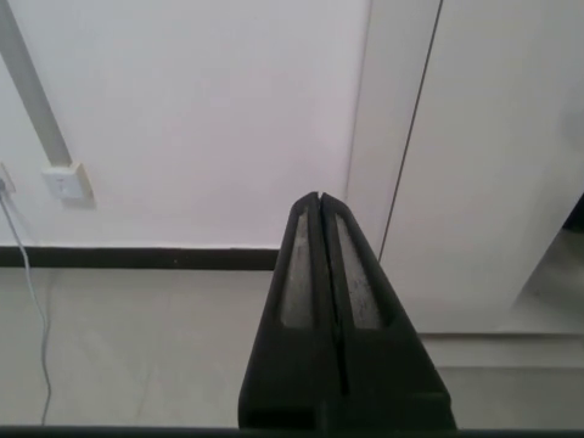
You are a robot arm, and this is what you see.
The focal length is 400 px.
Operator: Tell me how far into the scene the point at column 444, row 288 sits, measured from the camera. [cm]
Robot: 55.0 centimeters, roughly.
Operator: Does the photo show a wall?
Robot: yep
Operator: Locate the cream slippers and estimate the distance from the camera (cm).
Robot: I don't see the cream slippers anywhere in the frame.
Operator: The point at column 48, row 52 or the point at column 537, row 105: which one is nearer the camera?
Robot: Pretty sure it's the point at column 537, row 105.
